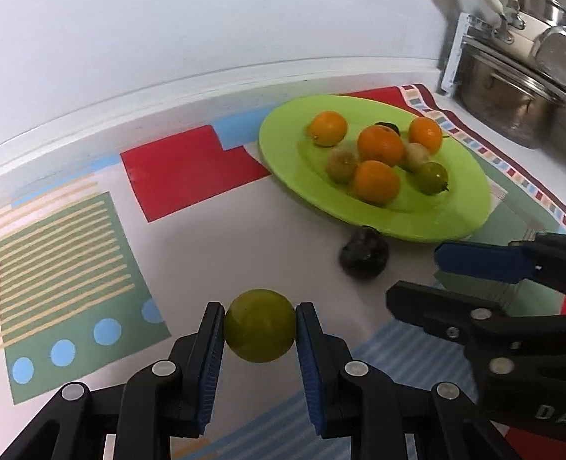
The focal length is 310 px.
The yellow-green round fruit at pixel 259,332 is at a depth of 103 mm.
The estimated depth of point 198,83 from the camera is 243 mm.
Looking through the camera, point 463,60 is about 401 mm away.
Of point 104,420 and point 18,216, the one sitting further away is point 18,216.
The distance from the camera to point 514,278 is 122 mm.
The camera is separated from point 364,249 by 166 mm.
